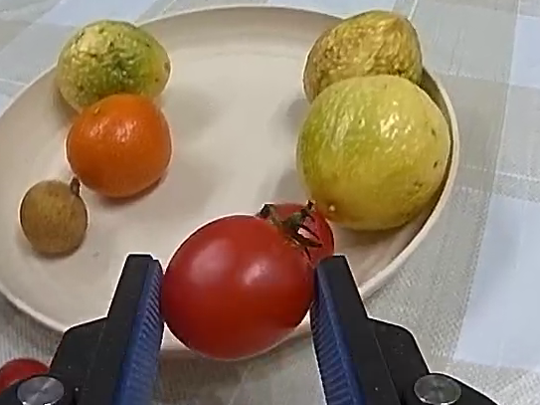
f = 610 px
width of the mottled yellow-green round fruit seen at (374,137)? (in cm)
5.0
What's the camera's distance to the mottled yellow-green round fruit seen at (374,137)? (in cm)
18.7
Length of the straight line joining the tomato seen at (236,286) and the mottled yellow-green round fruit seen at (374,137)? (in cm)
9.2
